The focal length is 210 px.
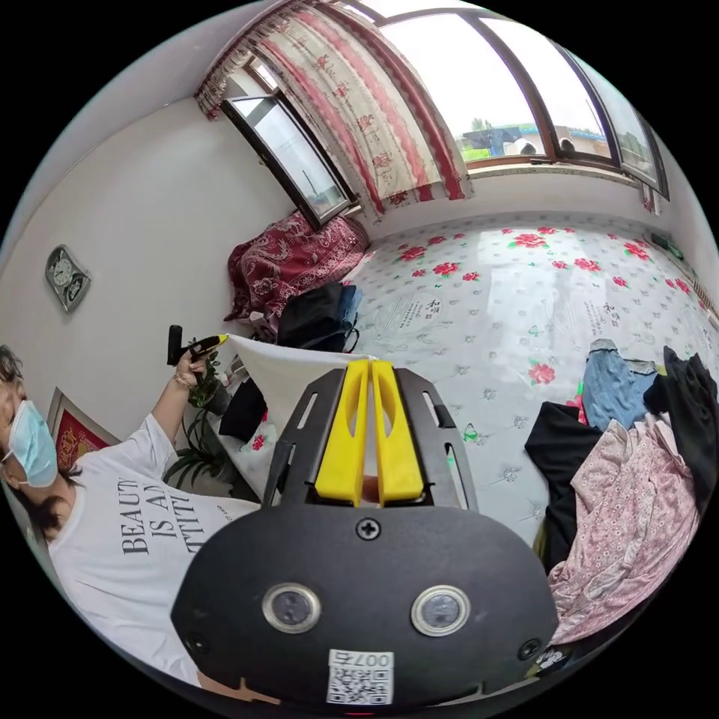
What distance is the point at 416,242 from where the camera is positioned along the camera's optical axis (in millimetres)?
1408

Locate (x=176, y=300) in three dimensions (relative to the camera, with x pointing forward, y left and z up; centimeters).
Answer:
(120.8, 142.1, 50.9)

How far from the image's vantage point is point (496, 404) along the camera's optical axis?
0.527 metres

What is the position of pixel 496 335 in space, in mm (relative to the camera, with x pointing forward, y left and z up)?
(658, -494, 110)

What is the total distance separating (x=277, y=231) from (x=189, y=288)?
833 millimetres

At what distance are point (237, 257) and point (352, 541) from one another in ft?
6.441

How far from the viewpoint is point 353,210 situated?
5.188ft

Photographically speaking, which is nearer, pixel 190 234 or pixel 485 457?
pixel 485 457

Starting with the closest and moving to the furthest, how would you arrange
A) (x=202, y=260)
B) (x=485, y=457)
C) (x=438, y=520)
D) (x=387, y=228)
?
1. (x=438, y=520)
2. (x=485, y=457)
3. (x=202, y=260)
4. (x=387, y=228)

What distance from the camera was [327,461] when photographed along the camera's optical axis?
0.067 metres

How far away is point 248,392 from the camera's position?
99.3 centimetres

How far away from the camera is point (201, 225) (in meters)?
1.229

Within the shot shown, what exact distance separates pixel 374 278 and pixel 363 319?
436 mm

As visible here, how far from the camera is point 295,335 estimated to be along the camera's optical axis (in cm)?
94.0

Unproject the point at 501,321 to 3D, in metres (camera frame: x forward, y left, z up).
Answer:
(0.680, -0.538, 0.170)

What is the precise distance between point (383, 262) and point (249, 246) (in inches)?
42.05

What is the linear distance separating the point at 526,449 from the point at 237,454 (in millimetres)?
1204

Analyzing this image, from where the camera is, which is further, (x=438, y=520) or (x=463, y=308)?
(x=463, y=308)

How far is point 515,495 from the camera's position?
1.187ft

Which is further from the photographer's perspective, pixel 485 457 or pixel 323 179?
pixel 323 179

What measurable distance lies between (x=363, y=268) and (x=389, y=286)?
0.464 metres

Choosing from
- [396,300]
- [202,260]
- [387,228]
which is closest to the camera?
[396,300]

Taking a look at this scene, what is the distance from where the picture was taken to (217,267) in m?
1.383
